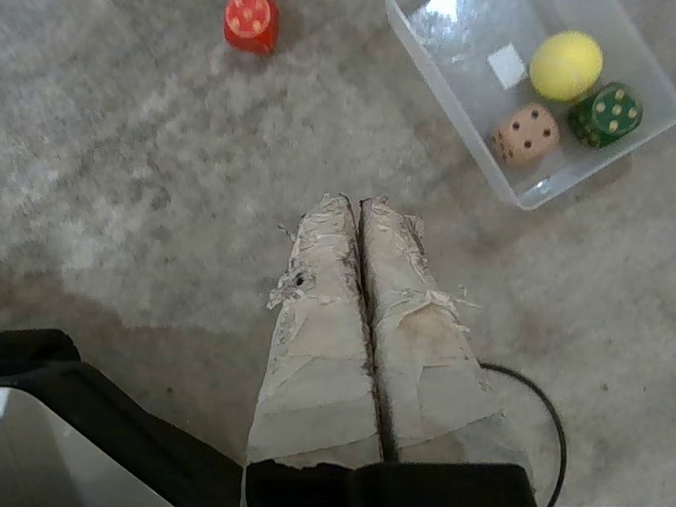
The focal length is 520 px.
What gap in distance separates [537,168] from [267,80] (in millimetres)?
305

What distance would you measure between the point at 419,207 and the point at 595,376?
10.41 inches

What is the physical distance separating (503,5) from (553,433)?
1.538ft

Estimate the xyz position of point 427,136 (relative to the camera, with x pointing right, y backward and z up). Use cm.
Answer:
(9.6, -57.3, 12.7)

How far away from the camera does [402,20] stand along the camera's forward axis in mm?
510

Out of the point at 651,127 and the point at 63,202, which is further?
the point at 63,202

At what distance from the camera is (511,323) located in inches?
22.80

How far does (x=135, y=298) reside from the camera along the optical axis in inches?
22.98

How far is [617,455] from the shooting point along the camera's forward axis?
0.585 meters

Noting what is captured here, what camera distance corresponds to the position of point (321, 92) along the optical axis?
1.881 ft

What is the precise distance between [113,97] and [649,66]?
1.816ft

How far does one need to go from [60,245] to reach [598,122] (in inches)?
23.15

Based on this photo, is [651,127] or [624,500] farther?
[624,500]

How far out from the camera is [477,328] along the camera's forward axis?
1.909ft

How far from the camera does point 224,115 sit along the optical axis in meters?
0.576

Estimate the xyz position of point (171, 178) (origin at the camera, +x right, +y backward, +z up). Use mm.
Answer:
(-188, -579, 84)

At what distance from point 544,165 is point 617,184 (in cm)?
8.7

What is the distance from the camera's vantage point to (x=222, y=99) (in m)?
0.575

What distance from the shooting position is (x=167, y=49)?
575 millimetres

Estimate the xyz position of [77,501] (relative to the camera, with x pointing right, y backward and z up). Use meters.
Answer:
(-0.175, -0.342, -0.167)
